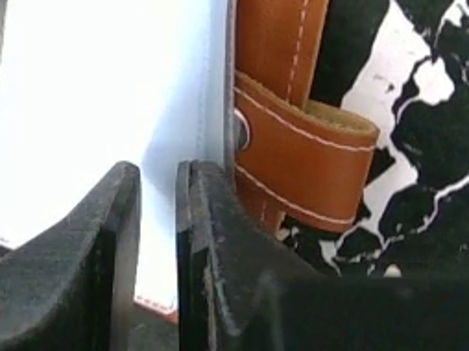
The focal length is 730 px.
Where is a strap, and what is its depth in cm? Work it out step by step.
Location: (303, 157)
Opposite edges: (277, 204), (309, 102)
Span in pixels = √((309 − 277)² + (204 − 102)²) = 107 px
True span ≈ 2.1 cm
Depth = focal length × true span ÷ span in pixels = 730 × 2.1 ÷ 107 = 14.3 cm
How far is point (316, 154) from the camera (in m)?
0.139
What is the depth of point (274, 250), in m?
0.096
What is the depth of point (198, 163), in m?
0.143
